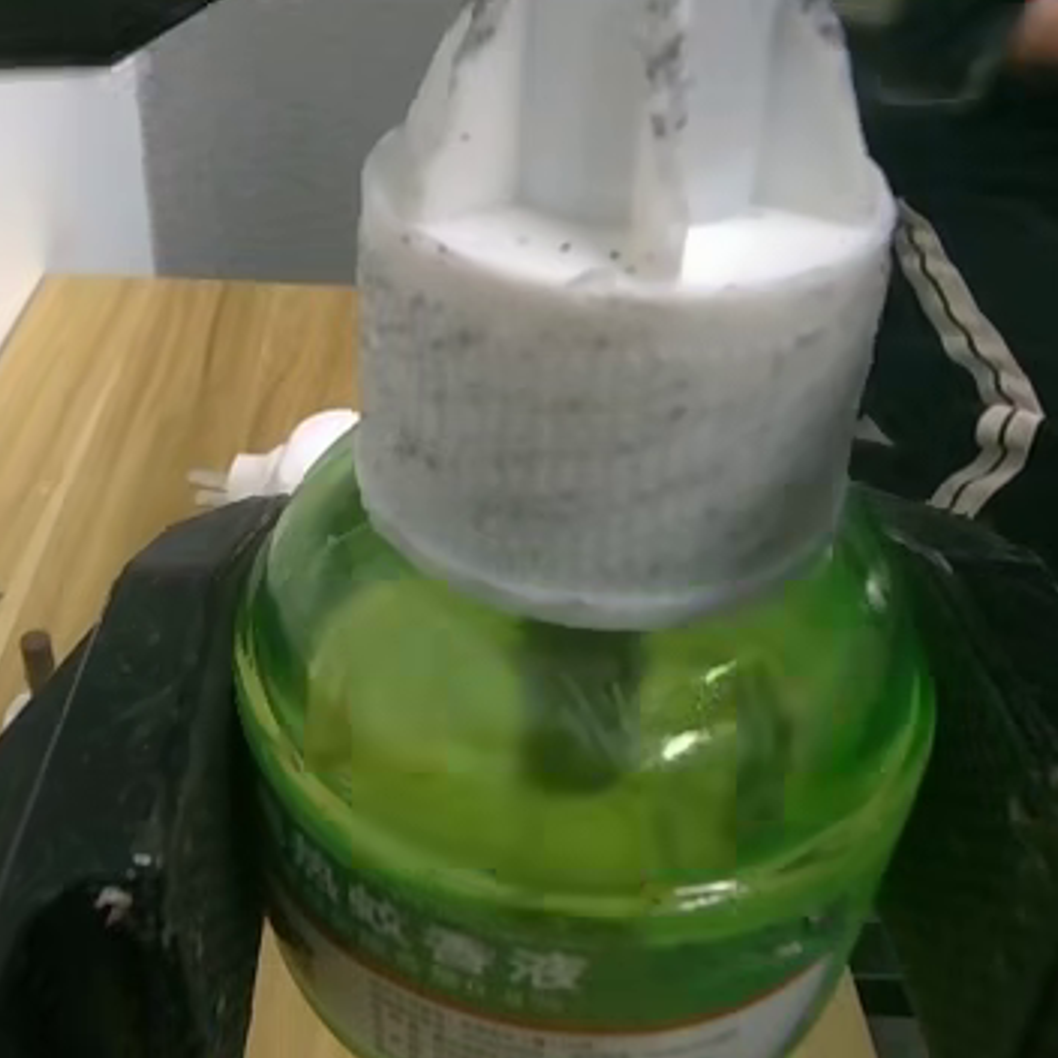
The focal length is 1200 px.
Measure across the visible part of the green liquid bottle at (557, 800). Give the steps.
Real size ≈ 3.5 cm
Edge pixels: (260, 768), (896, 837)
Size in pixels = sqrt((896 - 260)^2 + (837 - 768)^2) = 640 px
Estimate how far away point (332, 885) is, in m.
0.063
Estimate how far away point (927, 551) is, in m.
0.072
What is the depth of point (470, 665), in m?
0.060
